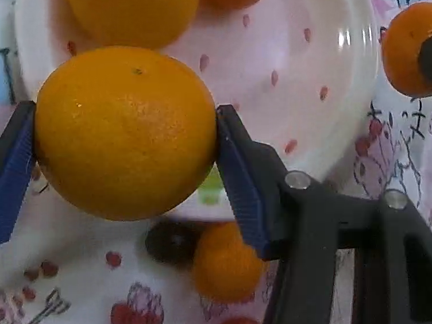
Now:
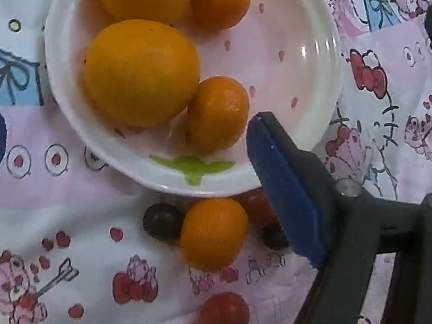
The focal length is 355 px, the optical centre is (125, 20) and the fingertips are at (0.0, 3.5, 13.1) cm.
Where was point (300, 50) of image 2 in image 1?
[329, 30]
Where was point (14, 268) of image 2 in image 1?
out of view
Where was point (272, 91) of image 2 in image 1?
[296, 77]
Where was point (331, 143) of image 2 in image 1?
[362, 141]
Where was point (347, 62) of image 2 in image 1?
[379, 44]
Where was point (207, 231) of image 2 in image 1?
[223, 253]
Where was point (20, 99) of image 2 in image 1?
out of view
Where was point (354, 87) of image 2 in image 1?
[382, 71]
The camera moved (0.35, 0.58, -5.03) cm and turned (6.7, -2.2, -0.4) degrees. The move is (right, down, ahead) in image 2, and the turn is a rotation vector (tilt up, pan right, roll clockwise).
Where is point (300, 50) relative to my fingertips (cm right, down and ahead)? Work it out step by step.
Match in image 1: (329, 30)
Lens distortion: too large to triangulate
Depth ≈ 23.3 cm
Right of the camera ≈ 12.6 cm
Down from the camera ≈ 2.2 cm
Offset = (right, down, depth) - fingertips = (12.6, 2.2, 23.3) - (0.0, 3.5, 13.1) = (12.6, -1.3, 10.2) cm
Between the fingers? no
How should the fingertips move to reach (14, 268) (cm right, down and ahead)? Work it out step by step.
Match in image 1: out of view, so can't triangulate
Depth ≈ 15.3 cm
Right of the camera ≈ -6.1 cm
Down from the camera ≈ 13.6 cm
Offset = (right, down, depth) - fingertips = (-6.1, 13.6, 15.3) - (0.0, 3.5, 13.1) = (-6.1, 10.1, 2.2) cm
Between the fingers? no
